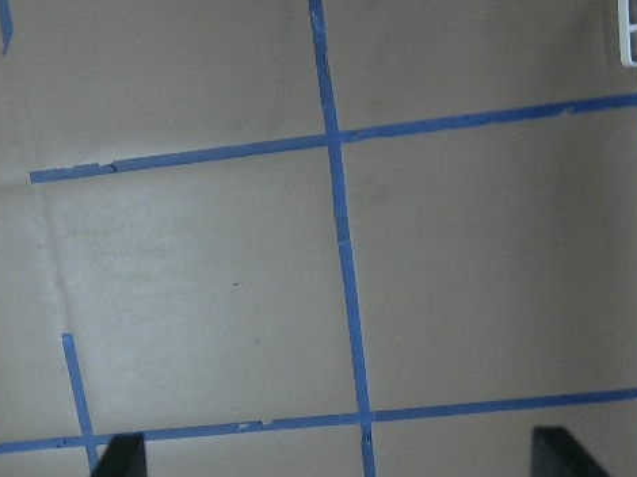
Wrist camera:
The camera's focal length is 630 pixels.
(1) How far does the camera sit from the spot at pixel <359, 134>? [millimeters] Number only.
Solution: 493
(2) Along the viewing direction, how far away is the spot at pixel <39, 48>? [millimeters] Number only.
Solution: 481
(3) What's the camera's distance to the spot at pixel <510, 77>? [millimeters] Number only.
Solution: 480
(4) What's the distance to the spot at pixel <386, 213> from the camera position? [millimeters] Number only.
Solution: 507
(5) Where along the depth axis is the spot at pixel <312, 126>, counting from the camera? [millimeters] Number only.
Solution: 492
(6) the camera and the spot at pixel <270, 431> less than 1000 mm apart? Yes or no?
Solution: Yes
